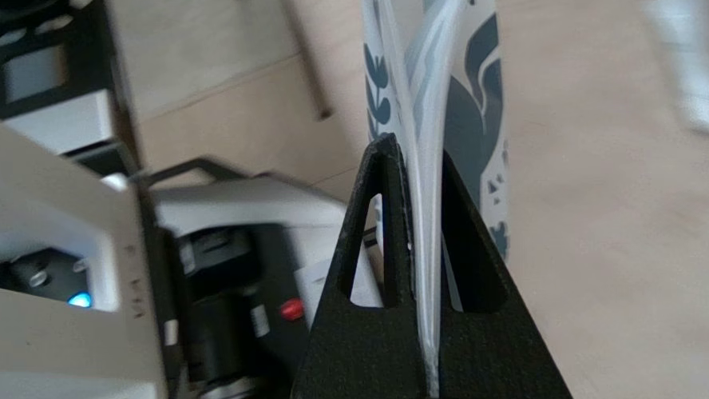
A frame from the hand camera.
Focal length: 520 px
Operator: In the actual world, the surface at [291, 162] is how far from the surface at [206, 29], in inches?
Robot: Around 17.4 inches.
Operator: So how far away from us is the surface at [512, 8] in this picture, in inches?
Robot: Around 10.0 inches.
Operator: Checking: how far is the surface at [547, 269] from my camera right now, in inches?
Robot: Around 8.0 inches.
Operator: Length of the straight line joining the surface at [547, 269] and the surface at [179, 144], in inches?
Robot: Around 43.5 inches.
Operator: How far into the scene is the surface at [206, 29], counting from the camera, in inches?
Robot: Around 50.1 inches.
